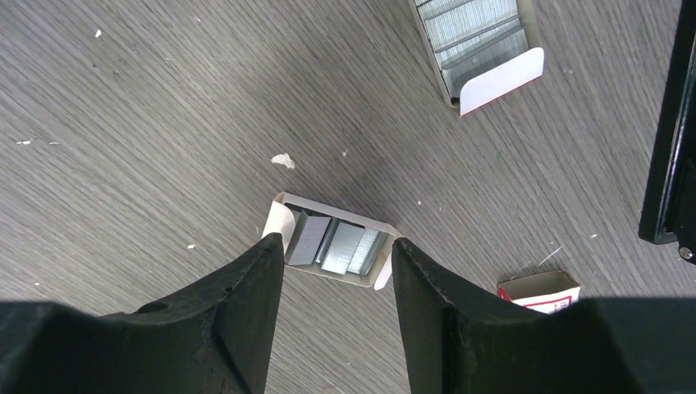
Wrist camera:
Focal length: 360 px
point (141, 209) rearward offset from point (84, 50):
1.1 inches.
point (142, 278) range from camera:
6.9 inches.
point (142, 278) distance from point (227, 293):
4.6 inches.
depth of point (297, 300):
7.5 inches.
